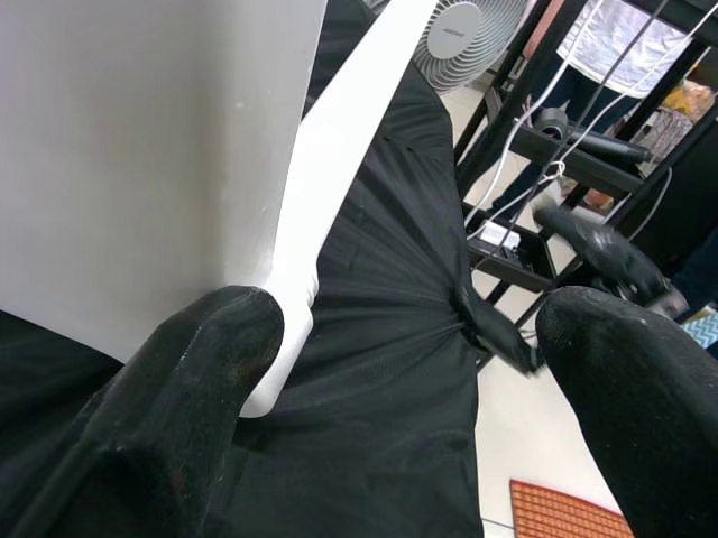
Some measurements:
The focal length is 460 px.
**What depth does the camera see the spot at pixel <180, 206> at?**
7.5 cm

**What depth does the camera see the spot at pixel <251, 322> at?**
8.2 cm

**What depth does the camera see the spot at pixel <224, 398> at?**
7.3 cm

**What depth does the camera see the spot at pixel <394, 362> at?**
21.6 cm

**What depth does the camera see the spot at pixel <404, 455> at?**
17.8 cm

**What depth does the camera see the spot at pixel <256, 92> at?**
6.4 cm

